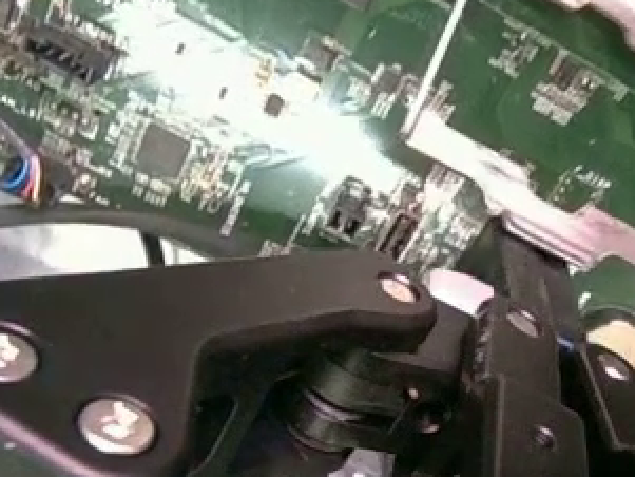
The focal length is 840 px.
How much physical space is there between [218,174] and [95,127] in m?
0.031

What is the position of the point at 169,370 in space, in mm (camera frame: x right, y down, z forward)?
(-14, 13, 81)

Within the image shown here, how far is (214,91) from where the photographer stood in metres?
0.207

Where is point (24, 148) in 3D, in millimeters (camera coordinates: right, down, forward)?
(-65, -20, 202)

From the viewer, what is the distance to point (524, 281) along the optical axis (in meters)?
0.140

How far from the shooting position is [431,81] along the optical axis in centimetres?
19.6

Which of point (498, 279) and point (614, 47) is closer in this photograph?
point (498, 279)

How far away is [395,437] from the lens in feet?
0.368

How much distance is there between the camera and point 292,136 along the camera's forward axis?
0.683 ft

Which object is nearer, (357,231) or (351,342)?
(351,342)

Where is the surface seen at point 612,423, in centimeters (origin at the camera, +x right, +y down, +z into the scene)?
(3.9, 2.4, 10.5)

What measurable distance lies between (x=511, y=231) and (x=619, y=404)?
0.051 meters

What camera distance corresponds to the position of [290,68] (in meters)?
0.201

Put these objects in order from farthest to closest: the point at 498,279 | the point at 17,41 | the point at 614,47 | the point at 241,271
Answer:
1. the point at 17,41
2. the point at 614,47
3. the point at 498,279
4. the point at 241,271

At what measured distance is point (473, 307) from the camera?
13.0 cm

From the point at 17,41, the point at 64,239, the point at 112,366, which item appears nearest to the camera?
the point at 112,366

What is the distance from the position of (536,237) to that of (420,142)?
5.3cm

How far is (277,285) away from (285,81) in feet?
0.357

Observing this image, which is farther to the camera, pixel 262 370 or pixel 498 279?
pixel 498 279

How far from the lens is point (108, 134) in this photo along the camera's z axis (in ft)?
0.707

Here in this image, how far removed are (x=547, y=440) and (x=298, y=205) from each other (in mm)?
133

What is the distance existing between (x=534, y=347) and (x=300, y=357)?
0.116ft

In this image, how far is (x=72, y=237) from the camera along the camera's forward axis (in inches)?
9.65
